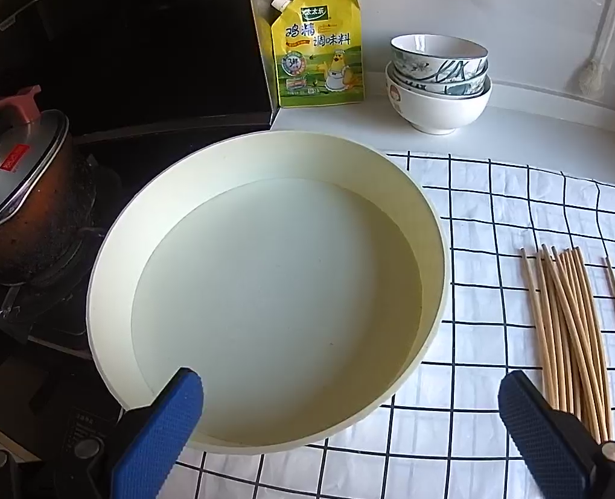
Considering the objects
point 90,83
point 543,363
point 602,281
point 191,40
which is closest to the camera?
point 543,363

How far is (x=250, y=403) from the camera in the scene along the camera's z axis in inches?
9.94

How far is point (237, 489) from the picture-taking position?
23.2cm

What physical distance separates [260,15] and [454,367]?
44.9 cm

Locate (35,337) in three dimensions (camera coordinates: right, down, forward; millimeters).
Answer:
(-321, 95, 337)

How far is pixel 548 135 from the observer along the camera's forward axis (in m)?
0.431

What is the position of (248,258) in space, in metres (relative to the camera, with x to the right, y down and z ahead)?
(-0.053, 0.008, 0.330)

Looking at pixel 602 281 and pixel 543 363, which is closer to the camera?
pixel 543 363

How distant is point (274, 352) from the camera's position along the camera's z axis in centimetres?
27.5

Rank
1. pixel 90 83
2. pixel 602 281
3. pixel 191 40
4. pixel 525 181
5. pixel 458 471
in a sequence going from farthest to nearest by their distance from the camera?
pixel 90 83, pixel 191 40, pixel 525 181, pixel 602 281, pixel 458 471

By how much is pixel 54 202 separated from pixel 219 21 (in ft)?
0.927

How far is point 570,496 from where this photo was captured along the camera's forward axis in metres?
0.052

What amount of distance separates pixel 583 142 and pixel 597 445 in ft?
1.761

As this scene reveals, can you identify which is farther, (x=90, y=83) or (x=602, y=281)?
(x=90, y=83)

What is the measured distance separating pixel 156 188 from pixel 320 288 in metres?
0.185

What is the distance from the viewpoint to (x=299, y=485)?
0.759 ft

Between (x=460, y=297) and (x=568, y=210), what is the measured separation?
185mm

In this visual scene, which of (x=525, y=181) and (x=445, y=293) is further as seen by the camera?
(x=525, y=181)

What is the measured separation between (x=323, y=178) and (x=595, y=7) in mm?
454

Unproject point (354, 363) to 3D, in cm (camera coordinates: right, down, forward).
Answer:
(3.4, 8.3, 26.1)

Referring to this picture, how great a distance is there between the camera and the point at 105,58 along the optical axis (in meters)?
0.436

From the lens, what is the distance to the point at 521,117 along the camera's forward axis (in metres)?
0.457

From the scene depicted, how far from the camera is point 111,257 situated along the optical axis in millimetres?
296
